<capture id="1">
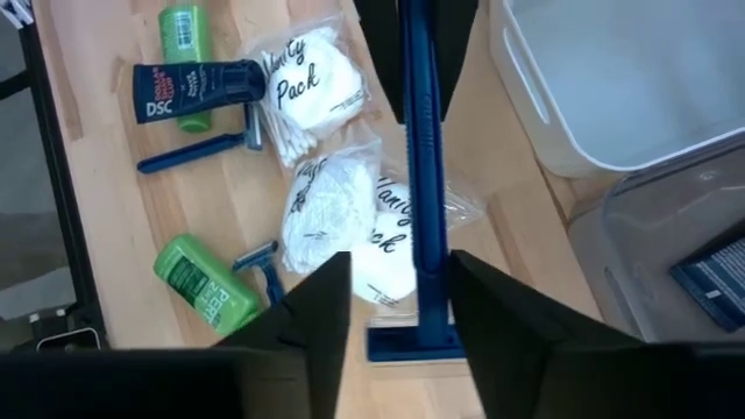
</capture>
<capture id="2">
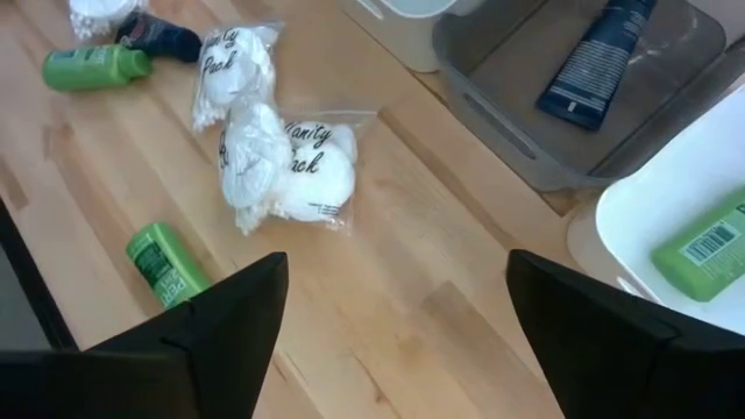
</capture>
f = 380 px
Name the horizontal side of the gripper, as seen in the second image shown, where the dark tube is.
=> Right
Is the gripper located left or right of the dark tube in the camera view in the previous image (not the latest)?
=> Right
